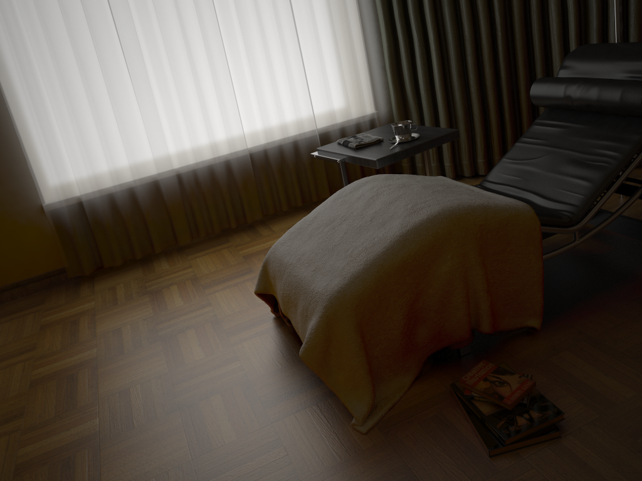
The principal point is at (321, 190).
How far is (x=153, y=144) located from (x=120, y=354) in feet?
4.05

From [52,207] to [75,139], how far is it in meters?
0.39

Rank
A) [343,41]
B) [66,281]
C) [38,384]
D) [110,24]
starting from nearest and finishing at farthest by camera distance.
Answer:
[38,384] < [110,24] < [66,281] < [343,41]

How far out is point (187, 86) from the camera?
10.3 ft

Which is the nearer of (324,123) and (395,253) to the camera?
(395,253)

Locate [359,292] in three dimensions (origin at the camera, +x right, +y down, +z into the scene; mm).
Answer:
(115, 304, 1645)

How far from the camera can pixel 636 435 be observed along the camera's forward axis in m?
1.41

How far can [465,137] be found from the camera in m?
3.41

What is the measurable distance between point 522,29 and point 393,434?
245 cm

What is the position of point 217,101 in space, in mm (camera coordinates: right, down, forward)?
(-594, -516, 3187)

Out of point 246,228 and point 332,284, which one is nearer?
point 332,284

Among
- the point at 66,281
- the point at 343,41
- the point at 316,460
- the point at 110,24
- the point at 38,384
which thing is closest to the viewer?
the point at 316,460

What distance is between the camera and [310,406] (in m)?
1.76

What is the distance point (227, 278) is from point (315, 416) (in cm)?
121

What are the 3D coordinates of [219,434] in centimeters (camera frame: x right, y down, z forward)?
(-32, 76, 172)

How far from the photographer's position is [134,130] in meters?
3.08

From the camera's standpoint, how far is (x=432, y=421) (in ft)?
5.23

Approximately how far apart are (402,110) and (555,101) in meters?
1.32

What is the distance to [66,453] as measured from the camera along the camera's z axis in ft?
5.83

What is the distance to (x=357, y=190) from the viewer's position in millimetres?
2118

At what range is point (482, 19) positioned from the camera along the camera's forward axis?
3.17 m

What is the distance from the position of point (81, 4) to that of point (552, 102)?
232 cm

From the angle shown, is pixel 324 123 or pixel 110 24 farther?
pixel 324 123
